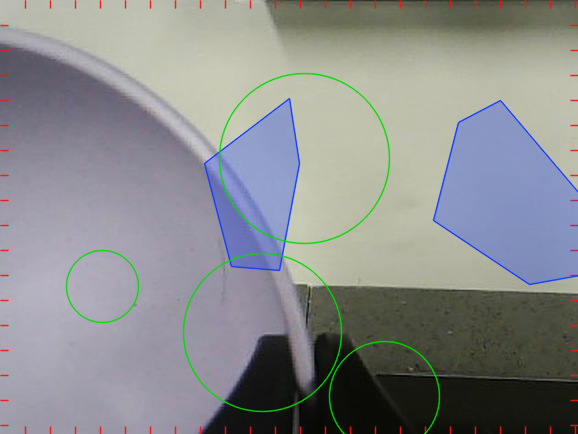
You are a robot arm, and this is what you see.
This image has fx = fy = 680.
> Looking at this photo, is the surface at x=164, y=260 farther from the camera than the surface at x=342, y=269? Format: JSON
{"result": false}
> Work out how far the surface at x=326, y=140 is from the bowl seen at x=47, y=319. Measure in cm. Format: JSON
{"result_cm": 40.4}
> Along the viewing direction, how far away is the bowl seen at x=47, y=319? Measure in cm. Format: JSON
{"result_cm": 16.4}
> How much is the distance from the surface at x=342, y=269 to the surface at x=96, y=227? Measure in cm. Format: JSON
{"result_cm": 49.3}
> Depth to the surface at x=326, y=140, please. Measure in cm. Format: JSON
{"result_cm": 55.0}
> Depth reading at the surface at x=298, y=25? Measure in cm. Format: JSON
{"result_cm": 49.1}
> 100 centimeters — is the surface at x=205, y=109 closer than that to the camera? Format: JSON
{"result": true}
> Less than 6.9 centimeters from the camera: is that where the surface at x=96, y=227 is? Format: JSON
{"result": false}
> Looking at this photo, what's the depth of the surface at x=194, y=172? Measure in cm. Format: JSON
{"result_cm": 13.9}
